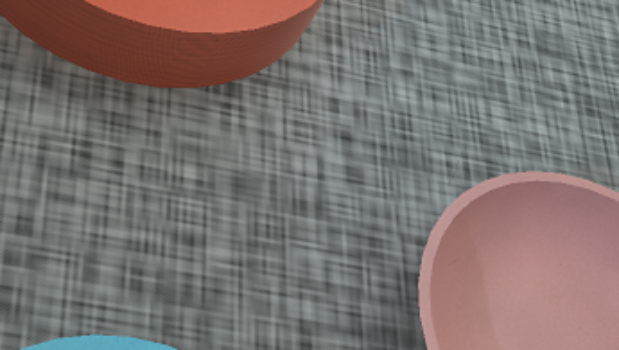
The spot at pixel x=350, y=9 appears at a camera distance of 34.8 centimetres.
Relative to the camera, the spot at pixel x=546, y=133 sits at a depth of 35.2 centimetres.
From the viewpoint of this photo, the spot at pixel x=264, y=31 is 30.0 centimetres away.
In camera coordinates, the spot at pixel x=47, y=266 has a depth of 26.1 centimetres.
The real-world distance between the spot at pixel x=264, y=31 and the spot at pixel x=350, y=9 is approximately 5.6 centimetres.
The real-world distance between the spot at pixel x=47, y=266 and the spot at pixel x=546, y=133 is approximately 16.4 centimetres.
